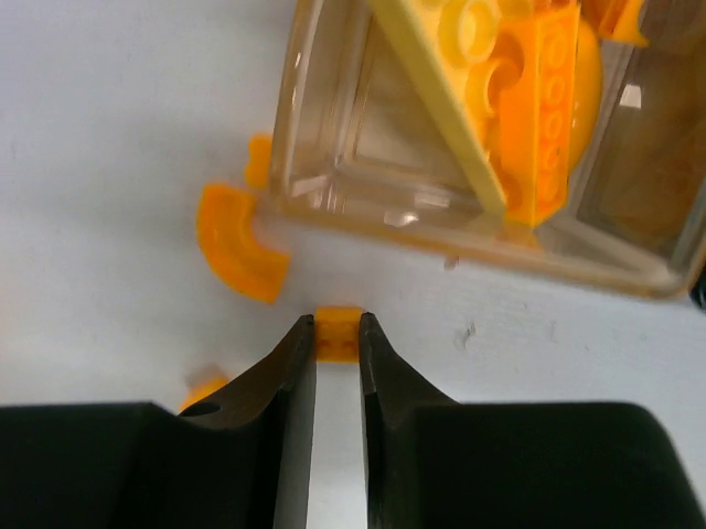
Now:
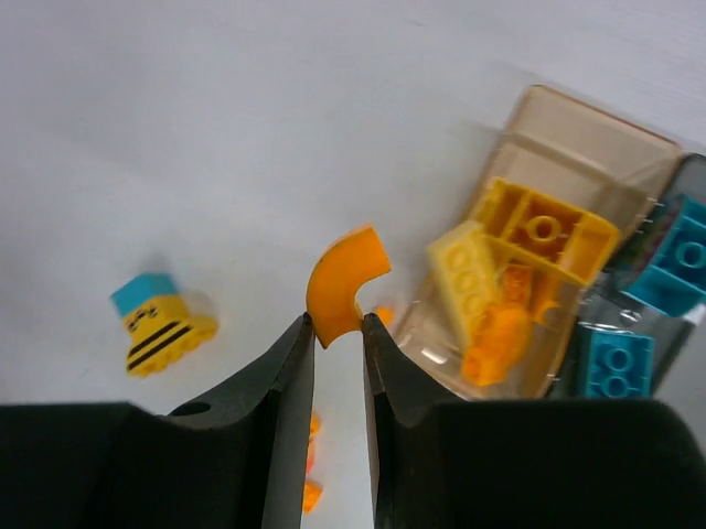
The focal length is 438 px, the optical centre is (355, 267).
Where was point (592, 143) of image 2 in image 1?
out of view
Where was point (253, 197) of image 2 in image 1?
out of view
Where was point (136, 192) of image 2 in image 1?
out of view
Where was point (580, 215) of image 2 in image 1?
out of view
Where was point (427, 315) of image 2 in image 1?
[361, 125]
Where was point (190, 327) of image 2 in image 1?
out of view
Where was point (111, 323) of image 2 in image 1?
out of view
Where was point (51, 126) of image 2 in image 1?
out of view
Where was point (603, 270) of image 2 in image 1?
out of view
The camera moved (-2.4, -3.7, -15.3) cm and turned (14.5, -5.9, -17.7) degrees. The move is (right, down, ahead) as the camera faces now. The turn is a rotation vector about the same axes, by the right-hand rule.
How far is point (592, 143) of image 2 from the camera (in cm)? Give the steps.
Same point in image 1: out of view, so can't triangulate
Depth ≈ 27.4 cm
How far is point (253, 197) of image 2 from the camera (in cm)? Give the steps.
Same point in image 1: out of view, so can't triangulate
Depth ≈ 32.0 cm
